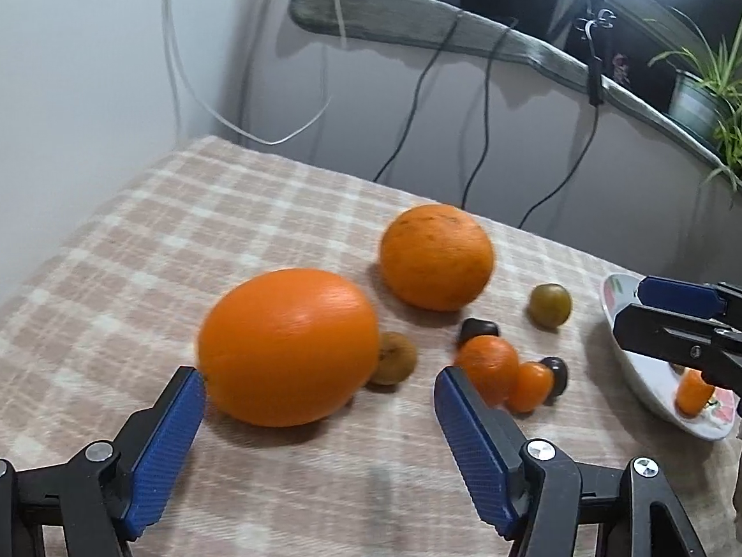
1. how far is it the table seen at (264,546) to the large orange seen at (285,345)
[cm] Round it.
8
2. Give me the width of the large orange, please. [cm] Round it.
7
